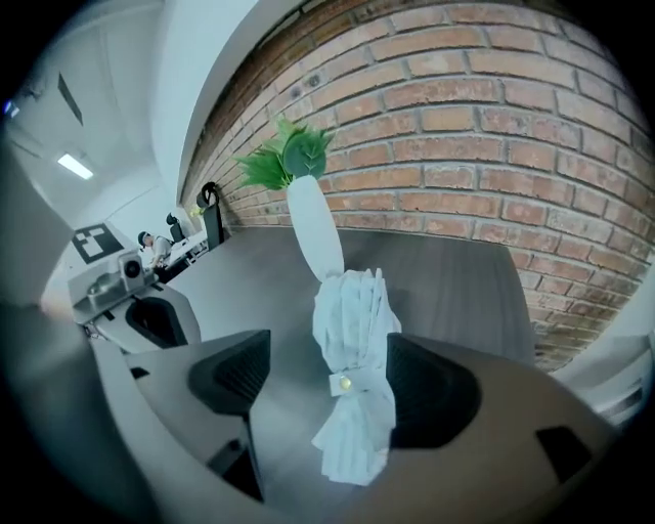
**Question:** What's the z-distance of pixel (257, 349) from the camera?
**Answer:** 7.1 centimetres

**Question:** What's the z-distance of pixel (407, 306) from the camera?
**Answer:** 22.7 centimetres

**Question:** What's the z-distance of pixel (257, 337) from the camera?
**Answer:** 7.7 centimetres

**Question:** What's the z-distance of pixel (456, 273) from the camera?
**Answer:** 23.9 centimetres

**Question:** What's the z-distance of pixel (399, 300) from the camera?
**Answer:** 24.2 centimetres

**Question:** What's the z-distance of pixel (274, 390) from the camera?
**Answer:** 17.2 centimetres

